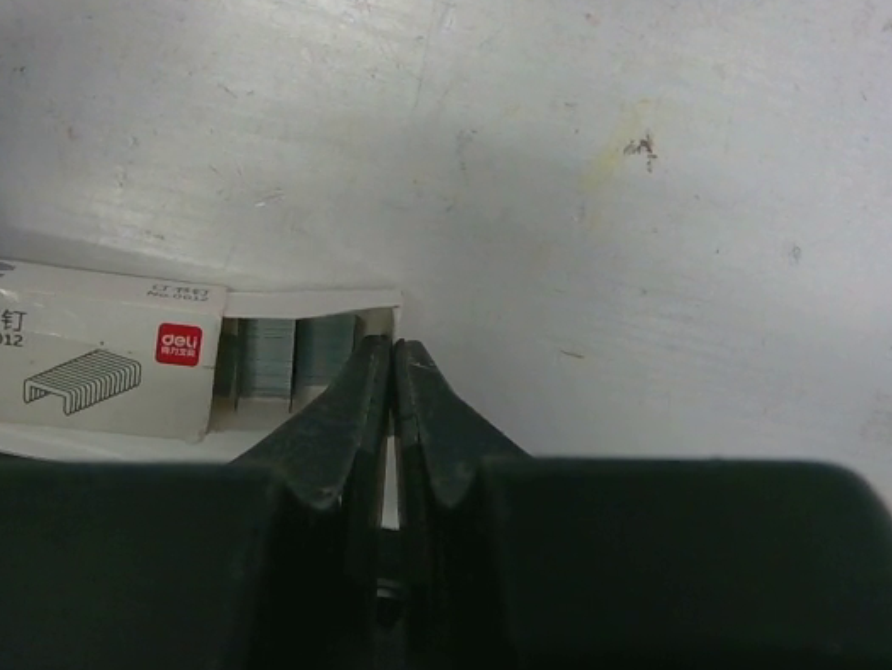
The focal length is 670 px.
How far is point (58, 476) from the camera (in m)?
0.03
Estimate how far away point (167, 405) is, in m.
0.14
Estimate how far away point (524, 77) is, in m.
0.14
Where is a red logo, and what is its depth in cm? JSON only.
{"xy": [179, 339], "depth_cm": 13.4}
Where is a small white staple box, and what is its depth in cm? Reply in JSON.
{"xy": [70, 347], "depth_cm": 13.1}
